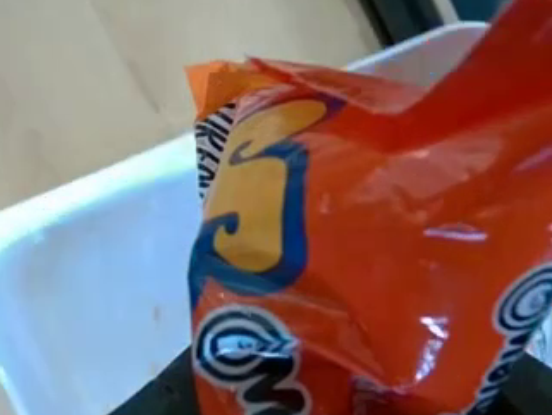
Q1. Let me know the depth of pixel (150, 55). Answer in inches.
A1. 9.1 inches

Q2. Is pixel (343, 407) further back in the scene than pixel (11, 298)?
A2. no

Q3. Kindly provide the distance between pixel (343, 407) and pixel (334, 162). Answer in inches.
A3. 1.1 inches

Q4. Distance of pixel (334, 162) from the lens (inches)?
A4. 2.5 inches

Q5. How much distance lies between pixel (18, 252) and pixel (69, 155), point to point (inches)?
A5. 1.7 inches

